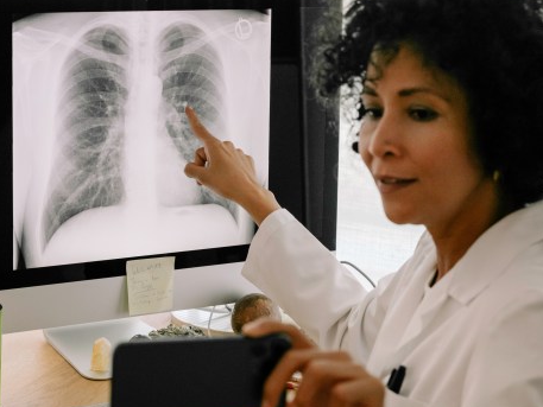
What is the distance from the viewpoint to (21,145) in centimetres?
139

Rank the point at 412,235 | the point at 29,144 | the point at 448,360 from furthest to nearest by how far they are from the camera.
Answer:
the point at 412,235 > the point at 29,144 > the point at 448,360

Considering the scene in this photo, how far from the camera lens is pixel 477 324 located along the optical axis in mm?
1037

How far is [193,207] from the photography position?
5.10 ft

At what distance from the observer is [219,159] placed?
5.03 feet

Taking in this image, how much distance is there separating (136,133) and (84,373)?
1.12ft

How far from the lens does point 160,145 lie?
4.96 ft

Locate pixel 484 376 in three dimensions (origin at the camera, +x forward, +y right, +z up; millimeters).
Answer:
(965, 188, -154)

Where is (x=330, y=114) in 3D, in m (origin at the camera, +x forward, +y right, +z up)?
(1.66, 0.09, 0.14)

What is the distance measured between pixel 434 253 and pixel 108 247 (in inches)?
18.7

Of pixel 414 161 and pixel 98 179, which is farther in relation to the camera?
pixel 98 179

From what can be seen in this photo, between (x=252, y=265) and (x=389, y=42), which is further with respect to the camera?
(x=252, y=265)

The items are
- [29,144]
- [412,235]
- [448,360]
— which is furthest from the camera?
[412,235]

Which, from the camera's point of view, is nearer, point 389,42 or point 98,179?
point 389,42

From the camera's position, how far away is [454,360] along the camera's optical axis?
3.43 ft

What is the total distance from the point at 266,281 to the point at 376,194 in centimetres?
62

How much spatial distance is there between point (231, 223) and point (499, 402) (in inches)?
28.5

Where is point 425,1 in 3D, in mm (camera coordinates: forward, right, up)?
(1135, 161, 211)

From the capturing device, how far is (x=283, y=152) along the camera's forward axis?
1.63 metres

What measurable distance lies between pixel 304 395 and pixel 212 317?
799 millimetres

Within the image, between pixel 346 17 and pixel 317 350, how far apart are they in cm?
50

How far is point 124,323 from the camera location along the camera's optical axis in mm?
1651

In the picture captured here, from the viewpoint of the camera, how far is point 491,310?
1.03 m
